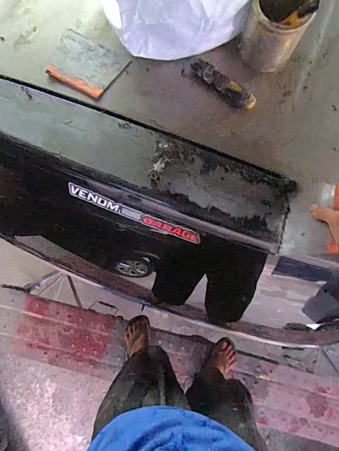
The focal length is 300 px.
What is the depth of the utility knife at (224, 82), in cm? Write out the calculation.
Opposite edges: (192, 62), (252, 107)
Real size parallel to the image plane ≈ 13.9 cm
Size in the image = √((252 - 192)² + (107 - 62)²) = 75 px
Depth = focal length · real size / size in the image = 300 · 13.9 / 75 = 55.6 cm
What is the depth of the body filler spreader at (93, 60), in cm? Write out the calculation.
Opposite edges: (60, 38), (124, 70)
Real size parallel to the image plane ≈ 14.1 cm
Size in the image = √((124 - 60)² + (70 - 38)²) = 72 px
Depth = focal length · real size / size in the image = 300 · 14.1 / 72 = 58.8 cm
